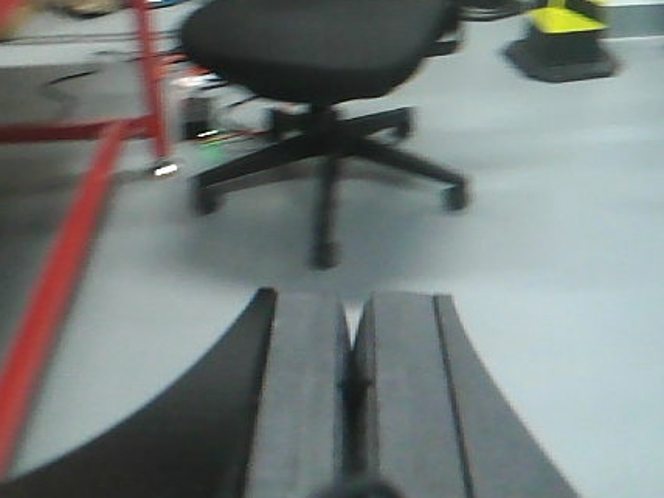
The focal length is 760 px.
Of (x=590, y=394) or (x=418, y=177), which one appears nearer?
(x=590, y=394)

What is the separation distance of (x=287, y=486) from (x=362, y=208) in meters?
1.642

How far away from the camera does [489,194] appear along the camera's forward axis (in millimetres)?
1768

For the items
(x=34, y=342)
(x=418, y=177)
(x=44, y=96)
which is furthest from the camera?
(x=44, y=96)

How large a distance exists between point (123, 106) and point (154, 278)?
83.7cm

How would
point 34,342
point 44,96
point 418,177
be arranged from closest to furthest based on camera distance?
point 34,342
point 418,177
point 44,96

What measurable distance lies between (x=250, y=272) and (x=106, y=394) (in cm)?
37.9

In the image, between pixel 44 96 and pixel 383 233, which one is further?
pixel 44 96

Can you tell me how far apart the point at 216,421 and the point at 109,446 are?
12mm

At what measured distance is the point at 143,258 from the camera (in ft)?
5.151

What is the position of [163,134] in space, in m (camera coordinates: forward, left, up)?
(1.812, 0.400, 0.273)

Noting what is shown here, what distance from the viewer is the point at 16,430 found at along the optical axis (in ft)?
3.994

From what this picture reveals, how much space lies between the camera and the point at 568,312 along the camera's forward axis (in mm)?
1433

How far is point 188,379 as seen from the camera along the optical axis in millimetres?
107

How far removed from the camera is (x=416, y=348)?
112mm

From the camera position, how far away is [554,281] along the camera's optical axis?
150.8 centimetres

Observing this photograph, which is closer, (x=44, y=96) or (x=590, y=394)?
(x=590, y=394)

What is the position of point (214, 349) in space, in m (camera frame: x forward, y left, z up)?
(0.116, 0.017, -0.015)

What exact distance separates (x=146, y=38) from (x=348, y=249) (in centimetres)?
66.6

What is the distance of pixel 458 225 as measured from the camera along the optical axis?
166.1 cm

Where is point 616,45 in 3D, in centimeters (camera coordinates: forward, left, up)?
(255.1, -96.2, 68.7)

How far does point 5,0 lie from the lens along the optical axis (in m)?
0.806

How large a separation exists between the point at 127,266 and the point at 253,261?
0.819 ft
